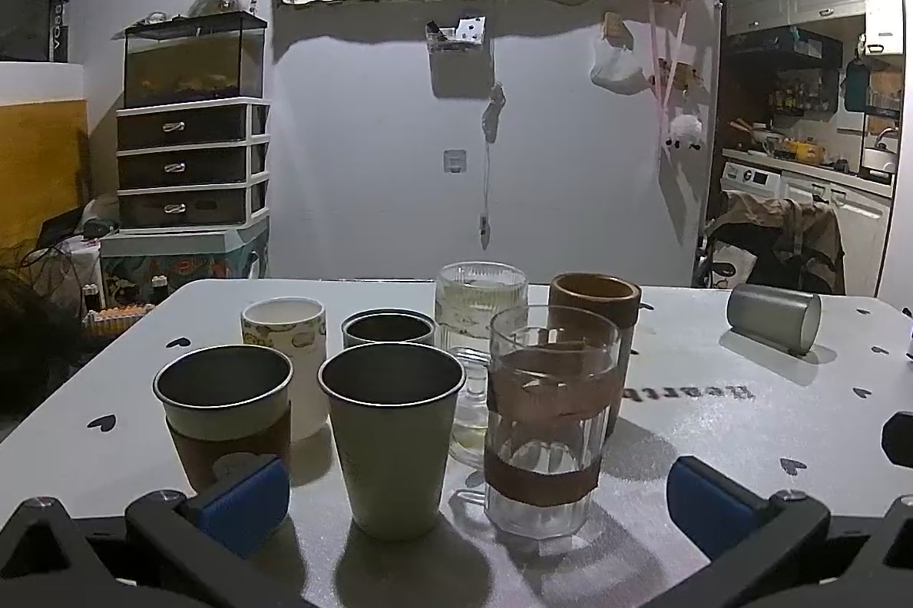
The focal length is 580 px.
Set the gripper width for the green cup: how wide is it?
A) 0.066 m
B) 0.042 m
A
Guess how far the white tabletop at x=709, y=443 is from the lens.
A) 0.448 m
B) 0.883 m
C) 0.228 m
A
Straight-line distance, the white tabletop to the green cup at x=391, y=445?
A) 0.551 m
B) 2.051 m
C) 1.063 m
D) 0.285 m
D
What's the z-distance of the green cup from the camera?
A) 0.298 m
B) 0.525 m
A
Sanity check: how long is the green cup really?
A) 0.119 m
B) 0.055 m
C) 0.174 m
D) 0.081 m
A
